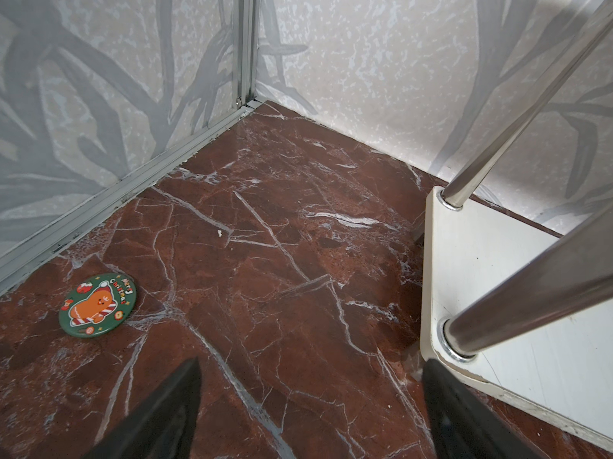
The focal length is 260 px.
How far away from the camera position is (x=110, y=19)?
0.271 meters

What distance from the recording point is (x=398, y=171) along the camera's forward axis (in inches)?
16.80

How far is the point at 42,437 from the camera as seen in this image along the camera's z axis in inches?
6.37

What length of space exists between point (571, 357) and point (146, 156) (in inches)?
20.31

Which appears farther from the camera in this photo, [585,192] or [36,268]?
[585,192]

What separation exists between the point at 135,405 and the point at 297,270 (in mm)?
158

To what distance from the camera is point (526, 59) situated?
0.342 metres

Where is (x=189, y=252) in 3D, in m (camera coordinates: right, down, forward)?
(-0.114, 0.021, 0.257)

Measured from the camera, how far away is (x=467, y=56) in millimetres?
364

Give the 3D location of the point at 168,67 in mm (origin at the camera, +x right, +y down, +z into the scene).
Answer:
(-186, -206, 356)

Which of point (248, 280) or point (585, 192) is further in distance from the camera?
point (585, 192)

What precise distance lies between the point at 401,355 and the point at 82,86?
1.326ft

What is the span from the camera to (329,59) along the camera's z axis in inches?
17.13

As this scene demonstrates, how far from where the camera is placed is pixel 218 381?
0.197 m

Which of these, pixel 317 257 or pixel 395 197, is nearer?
pixel 317 257

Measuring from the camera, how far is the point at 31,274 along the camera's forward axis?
216 millimetres

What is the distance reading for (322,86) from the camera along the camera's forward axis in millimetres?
466

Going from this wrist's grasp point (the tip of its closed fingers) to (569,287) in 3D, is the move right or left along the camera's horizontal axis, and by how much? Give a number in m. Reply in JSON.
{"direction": "right", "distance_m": 0.118}

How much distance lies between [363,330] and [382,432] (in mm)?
73

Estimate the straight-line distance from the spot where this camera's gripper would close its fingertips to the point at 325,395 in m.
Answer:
0.134

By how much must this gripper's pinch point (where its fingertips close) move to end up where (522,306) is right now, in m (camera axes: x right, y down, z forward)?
(0.111, -0.013, 0.038)

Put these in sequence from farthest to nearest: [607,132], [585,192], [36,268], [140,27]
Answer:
[585,192], [607,132], [140,27], [36,268]

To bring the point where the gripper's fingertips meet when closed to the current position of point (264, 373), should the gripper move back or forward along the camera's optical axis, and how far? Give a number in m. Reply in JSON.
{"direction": "forward", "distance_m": 0.112}

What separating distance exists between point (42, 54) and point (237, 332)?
11.27 inches

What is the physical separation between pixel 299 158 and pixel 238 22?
0.242 metres

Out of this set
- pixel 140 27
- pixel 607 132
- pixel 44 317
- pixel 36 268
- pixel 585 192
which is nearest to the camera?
pixel 44 317

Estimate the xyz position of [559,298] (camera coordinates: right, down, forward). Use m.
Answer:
(0.120, 0.031, 0.118)
